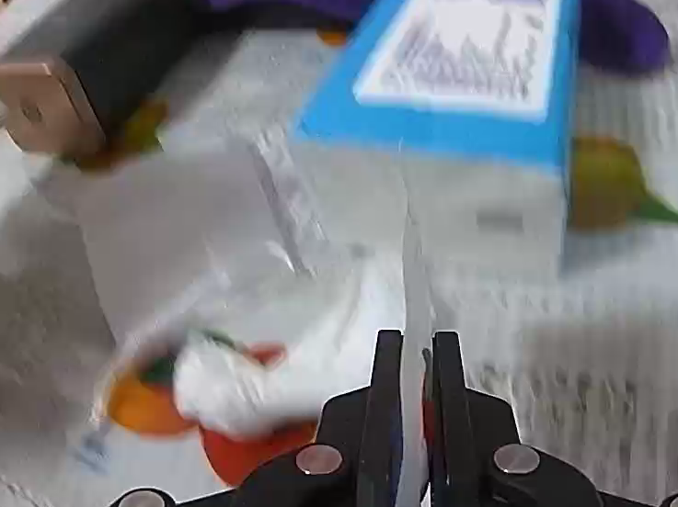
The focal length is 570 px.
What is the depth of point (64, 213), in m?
0.247
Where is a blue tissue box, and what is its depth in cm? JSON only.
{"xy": [442, 115], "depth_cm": 17.6}
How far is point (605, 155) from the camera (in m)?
0.245
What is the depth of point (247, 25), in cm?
34.6
